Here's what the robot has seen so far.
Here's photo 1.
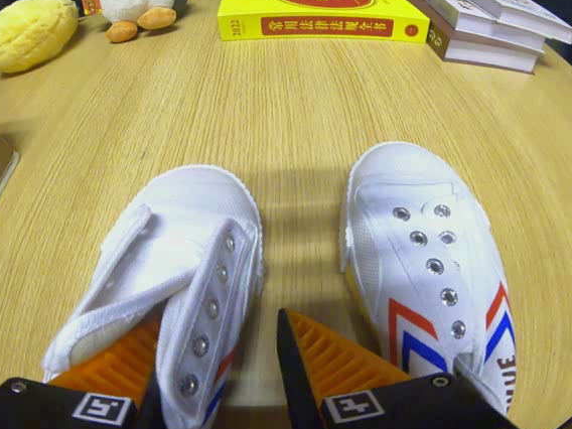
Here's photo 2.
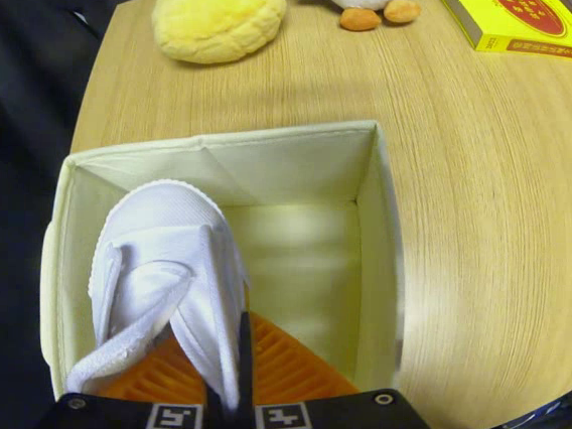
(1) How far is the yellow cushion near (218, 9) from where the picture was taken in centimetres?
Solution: 28.1
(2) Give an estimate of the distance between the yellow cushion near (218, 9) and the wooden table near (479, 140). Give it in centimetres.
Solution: 32.9
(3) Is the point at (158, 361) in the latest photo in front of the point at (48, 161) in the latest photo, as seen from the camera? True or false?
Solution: True.
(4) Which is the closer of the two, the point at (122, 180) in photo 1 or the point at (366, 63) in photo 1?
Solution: point at (122, 180) in photo 1
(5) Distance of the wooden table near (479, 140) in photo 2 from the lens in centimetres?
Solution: 31.6
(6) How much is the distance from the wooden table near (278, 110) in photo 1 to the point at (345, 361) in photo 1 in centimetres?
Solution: 23.8
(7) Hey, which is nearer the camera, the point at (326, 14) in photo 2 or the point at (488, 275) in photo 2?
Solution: point at (488, 275) in photo 2
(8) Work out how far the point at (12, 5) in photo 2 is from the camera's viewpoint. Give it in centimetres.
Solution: 39.1
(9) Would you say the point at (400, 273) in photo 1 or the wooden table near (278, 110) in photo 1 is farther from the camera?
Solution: wooden table near (278, 110) in photo 1
